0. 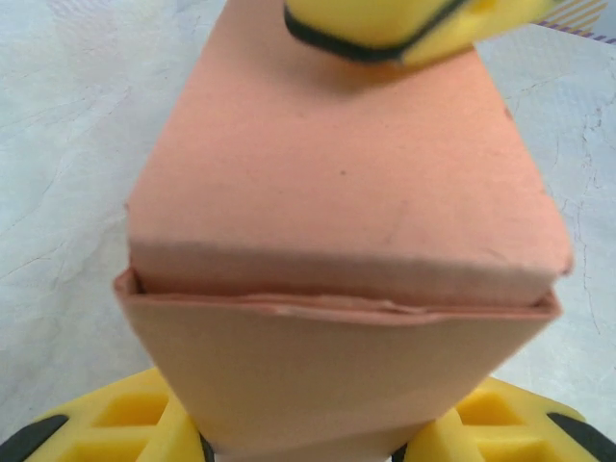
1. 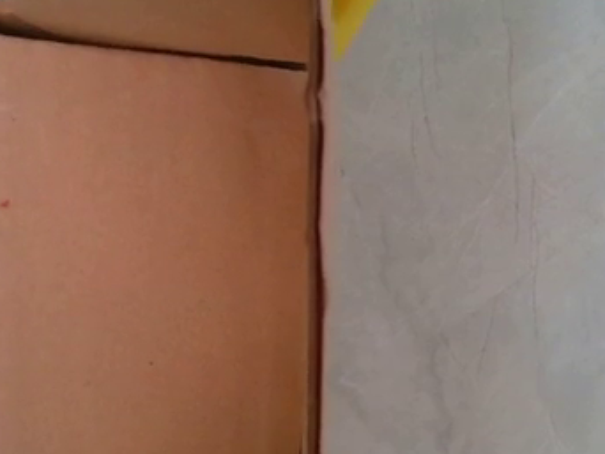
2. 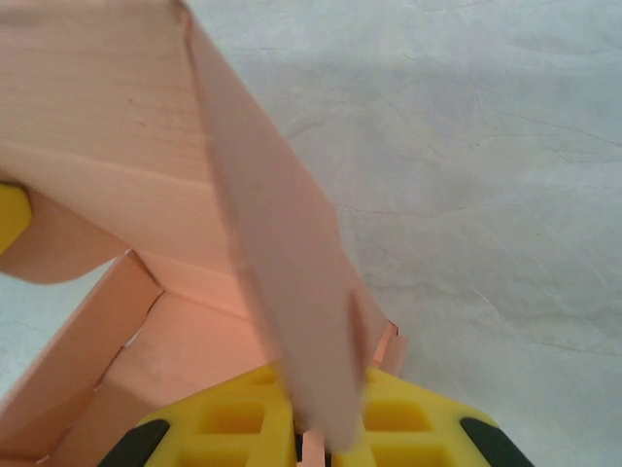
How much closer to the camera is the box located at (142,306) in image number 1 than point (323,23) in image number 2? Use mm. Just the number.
194

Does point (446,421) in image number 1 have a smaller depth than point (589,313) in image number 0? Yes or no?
no

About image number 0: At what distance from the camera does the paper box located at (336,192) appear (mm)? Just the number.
40

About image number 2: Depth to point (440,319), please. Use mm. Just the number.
178

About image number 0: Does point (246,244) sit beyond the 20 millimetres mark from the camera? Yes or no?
yes

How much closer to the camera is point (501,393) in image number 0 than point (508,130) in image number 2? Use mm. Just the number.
132

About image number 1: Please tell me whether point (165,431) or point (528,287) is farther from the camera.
point (528,287)

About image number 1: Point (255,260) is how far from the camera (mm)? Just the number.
82

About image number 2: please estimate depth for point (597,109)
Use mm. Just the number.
189

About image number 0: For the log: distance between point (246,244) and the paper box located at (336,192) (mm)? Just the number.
11

